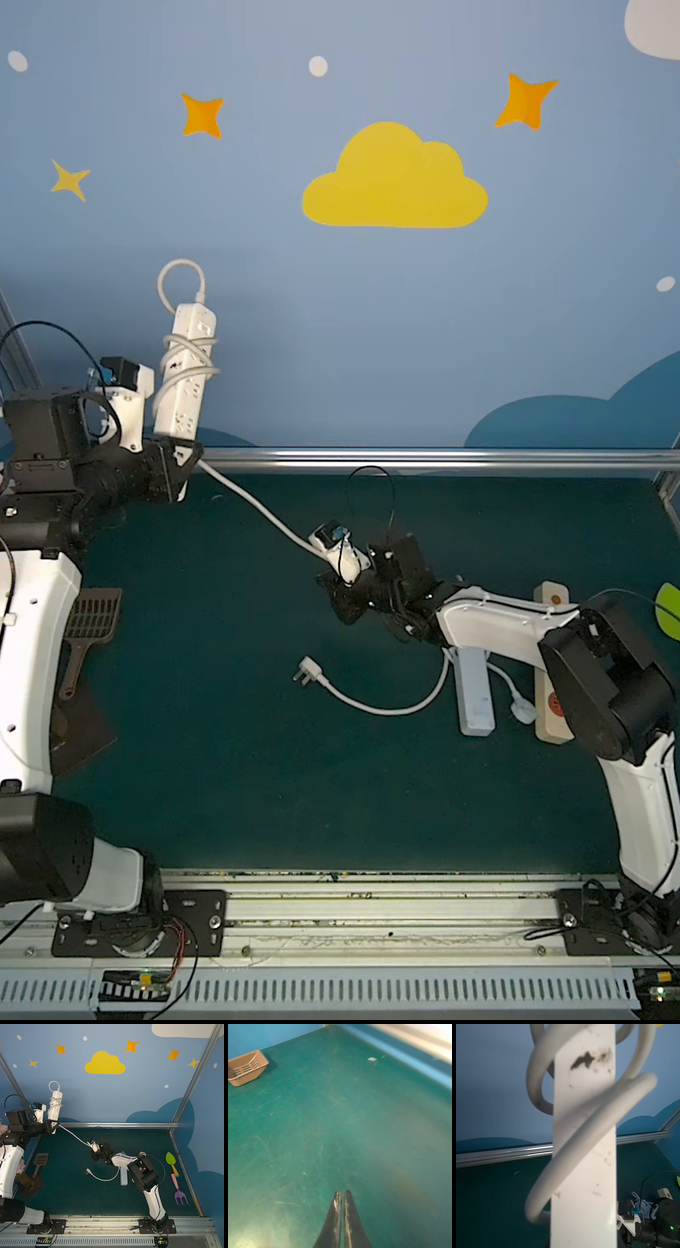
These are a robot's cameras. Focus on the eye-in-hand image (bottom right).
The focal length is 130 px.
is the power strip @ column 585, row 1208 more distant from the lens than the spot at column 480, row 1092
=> no
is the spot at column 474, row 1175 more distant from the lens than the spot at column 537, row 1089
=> yes
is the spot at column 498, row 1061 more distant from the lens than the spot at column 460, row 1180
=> no
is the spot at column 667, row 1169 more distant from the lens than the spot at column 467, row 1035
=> yes
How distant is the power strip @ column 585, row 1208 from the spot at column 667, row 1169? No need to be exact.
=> about 84 cm
